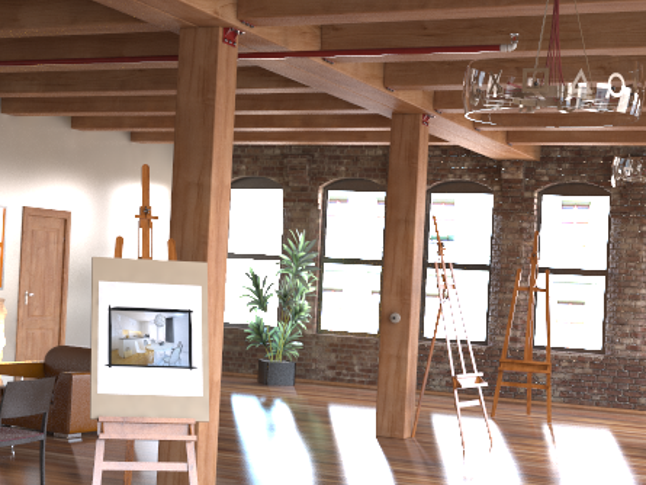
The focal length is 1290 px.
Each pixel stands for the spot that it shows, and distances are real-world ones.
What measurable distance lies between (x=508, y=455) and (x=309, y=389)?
17.7ft

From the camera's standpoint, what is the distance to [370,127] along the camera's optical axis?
14069mm

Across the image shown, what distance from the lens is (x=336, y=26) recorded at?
31.3 ft

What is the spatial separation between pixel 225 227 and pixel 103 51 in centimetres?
256

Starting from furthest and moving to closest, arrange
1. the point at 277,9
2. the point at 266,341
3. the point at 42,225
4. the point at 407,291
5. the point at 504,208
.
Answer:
the point at 266,341, the point at 504,208, the point at 42,225, the point at 407,291, the point at 277,9

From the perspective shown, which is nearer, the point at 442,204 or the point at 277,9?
the point at 277,9

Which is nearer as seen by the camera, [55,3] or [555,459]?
[55,3]

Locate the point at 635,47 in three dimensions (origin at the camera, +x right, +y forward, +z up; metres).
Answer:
(2.04, 8.77, 1.28)

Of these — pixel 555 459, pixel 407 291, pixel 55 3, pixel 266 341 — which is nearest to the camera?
pixel 55 3

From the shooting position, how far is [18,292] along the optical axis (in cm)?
1453

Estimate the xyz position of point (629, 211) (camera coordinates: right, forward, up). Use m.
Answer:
(3.75, 16.38, 0.38)

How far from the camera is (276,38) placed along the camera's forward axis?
8.81 metres

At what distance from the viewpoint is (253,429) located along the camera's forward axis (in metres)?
12.3

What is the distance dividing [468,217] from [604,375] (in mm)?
2685

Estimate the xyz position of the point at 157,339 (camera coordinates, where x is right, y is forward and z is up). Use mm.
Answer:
(-963, 7429, -562)

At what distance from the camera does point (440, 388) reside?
1715 cm

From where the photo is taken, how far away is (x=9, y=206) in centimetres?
1431

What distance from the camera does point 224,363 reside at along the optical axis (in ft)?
60.0

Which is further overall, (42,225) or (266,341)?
(266,341)

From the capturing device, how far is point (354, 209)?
1788 cm

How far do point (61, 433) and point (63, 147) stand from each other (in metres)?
5.35

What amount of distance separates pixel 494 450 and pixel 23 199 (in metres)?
6.15

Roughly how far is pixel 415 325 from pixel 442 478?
264cm
